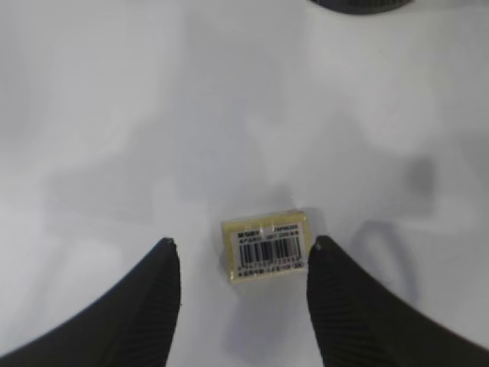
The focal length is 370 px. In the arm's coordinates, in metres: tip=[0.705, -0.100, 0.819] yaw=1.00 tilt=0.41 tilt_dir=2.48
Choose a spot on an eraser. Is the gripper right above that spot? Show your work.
Eraser: pixel (267, 245)
Going straight down, the gripper lands at: (239, 236)
Gap right in the image ≈ 0.010 m
Gap up in the image ≈ -0.003 m
Image right, in the arm's axes = (cos(yaw), sin(yaw)) = (cos(1.00), sin(1.00)) = (0.540, 0.841)
Image up, in the arm's axes = (-sin(yaw), cos(yaw)) = (-0.841, 0.540)
Move = gap right × image right + gap up × image up = 0.010 × (0.540, 0.841) + (-0.003) × (-0.841, 0.540) = (0.008, 0.007) m
Target = tip + move = (0.705, -0.100) + (0.008, 0.007) = (0.713, -0.093) m
Length of the move = √(0.008² + 0.007²) = 0.011 m
Lined up (within 0.02 m)? 0.011 < 0.02, so yes
